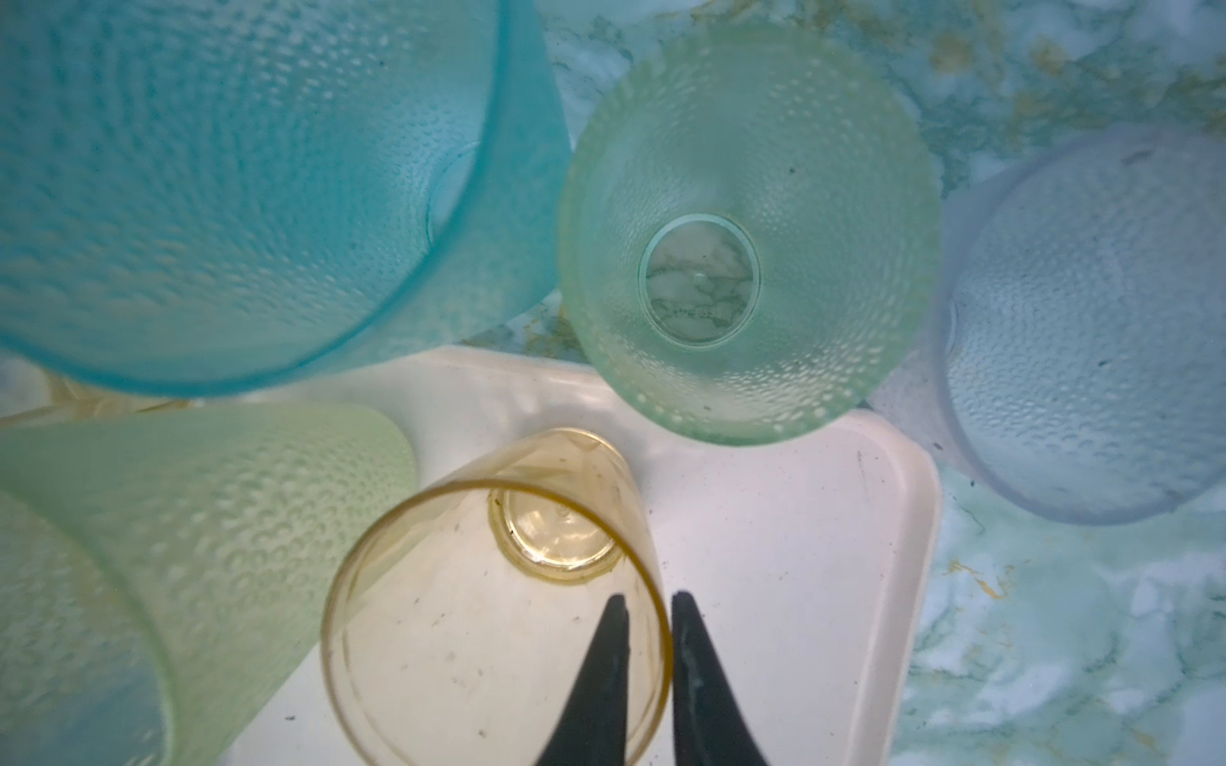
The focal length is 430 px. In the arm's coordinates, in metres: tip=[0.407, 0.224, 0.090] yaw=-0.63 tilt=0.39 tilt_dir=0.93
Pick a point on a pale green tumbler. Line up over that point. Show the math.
Pale green tumbler: pixel (181, 525)
Spot straight below the gripper: (638, 494)
Gap right in the image ≈ -0.079 m
Gap up in the image ≈ 0.028 m, after correcting for the viewing angle (in raw pixels, the point is below the landing spot)
Image right, in the arm's axes = (cos(yaw), sin(yaw)) = (cos(-0.63), sin(-0.63)) = (0.808, -0.589)
Image up, in the arm's axes = (-sin(yaw), cos(yaw)) = (0.589, 0.808)
Move = gap right * image right + gap up * image up = -0.079 * (0.808, -0.589) + 0.028 * (0.589, 0.808) = (-0.047, 0.069) m
Goal = tip + move = (0.407, 0.224) + (-0.047, 0.069) = (0.360, 0.293) m
Distance to move = sqrt((-0.047)^2 + 0.069^2) = 0.083 m
Lined up before the move (within 0.02 m)? 0.083 >= 0.02, so no
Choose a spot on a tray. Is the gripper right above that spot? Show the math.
Tray: pixel (794, 530)
Spot straight below the gripper: (638, 494)
Gap right in the image ≈ 0.060 m
Gap up in the image ≈ -0.013 m
Image right, in the arm's axes = (cos(yaw), sin(yaw)) = (cos(-0.63), sin(-0.63)) = (0.808, -0.589)
Image up, in the arm's axes = (-sin(yaw), cos(yaw)) = (0.589, 0.808)
Move = gap right * image right + gap up * image up = 0.060 * (0.808, -0.589) + (-0.013) * (0.589, 0.808) = (0.041, -0.046) m
Goal = tip + move = (0.407, 0.224) + (0.041, -0.046) = (0.448, 0.178) m
Distance to move = sqrt(0.041^2 + (-0.046)^2) = 0.062 m
Lined up (within 0.02 m)? 0.062 >= 0.02, so no
